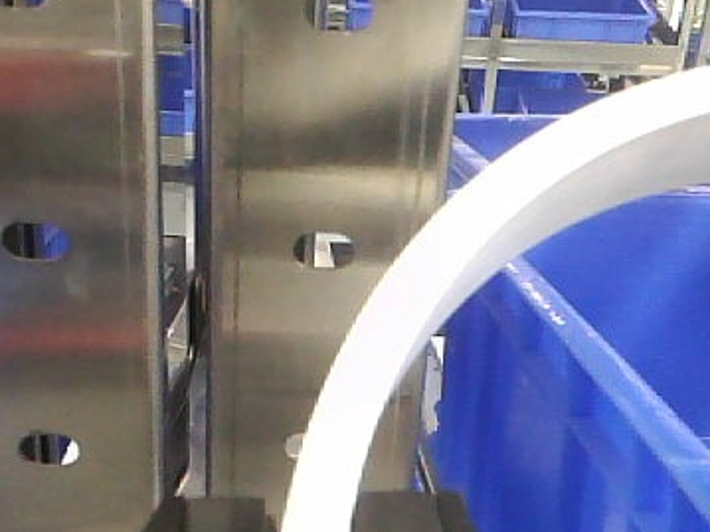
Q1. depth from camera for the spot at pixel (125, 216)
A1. 18.8 cm

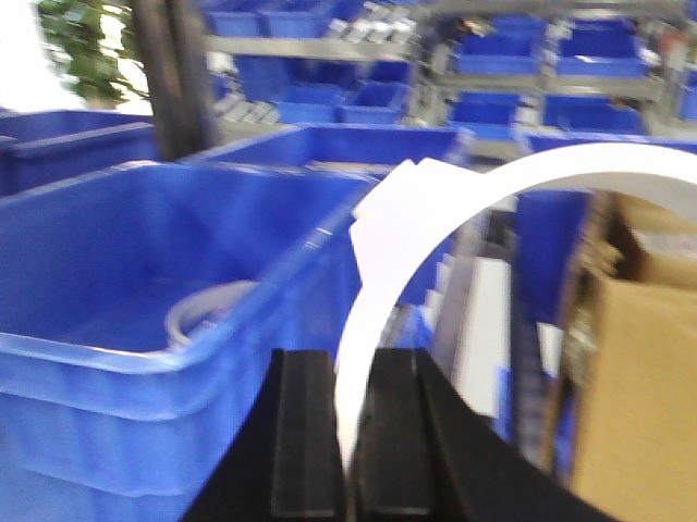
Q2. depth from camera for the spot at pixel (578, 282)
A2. 30.7 cm

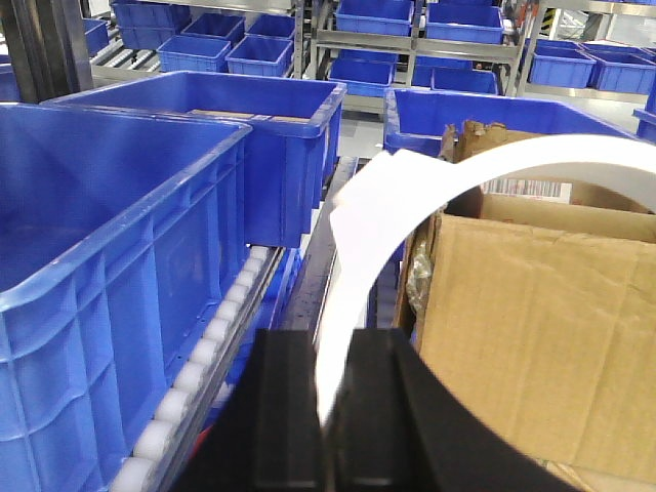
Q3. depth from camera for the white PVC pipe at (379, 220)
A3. 10.3 cm

